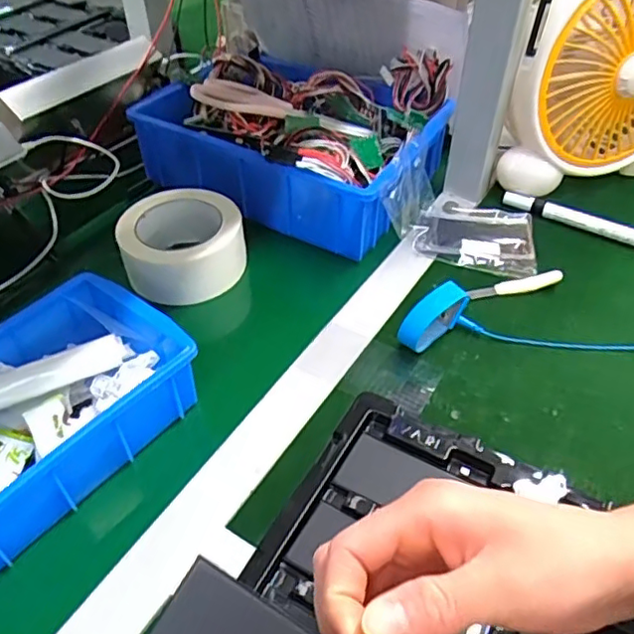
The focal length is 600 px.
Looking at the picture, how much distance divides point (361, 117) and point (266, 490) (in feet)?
1.284

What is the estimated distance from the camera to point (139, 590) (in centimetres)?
36.6

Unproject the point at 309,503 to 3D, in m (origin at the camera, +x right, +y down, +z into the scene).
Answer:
(-0.005, 0.116, 0.373)

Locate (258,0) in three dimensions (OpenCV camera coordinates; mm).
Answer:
(-66, -359, 676)

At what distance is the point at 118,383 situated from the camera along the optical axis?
434 mm

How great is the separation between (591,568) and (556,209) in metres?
0.448

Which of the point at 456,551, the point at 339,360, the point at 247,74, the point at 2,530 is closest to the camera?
the point at 456,551

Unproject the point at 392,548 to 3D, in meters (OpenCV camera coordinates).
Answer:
(0.030, 0.092, 0.238)

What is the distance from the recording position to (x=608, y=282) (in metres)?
0.544

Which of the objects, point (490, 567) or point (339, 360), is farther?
point (339, 360)

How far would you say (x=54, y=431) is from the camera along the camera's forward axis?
1.339 ft

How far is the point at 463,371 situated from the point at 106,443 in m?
0.274

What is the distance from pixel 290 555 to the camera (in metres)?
0.350

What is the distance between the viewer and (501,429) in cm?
43.9

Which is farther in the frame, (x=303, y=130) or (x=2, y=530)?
(x=303, y=130)

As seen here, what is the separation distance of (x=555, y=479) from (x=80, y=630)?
0.304 m

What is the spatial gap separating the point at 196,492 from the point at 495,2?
1.532 feet

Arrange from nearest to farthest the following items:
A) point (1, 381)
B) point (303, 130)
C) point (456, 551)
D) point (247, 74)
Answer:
point (456, 551)
point (1, 381)
point (303, 130)
point (247, 74)

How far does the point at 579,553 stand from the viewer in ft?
0.761

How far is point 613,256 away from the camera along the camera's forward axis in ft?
1.891

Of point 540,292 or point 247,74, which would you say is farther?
point 247,74

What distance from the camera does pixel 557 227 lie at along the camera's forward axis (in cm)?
60.6

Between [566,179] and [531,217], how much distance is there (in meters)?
0.072
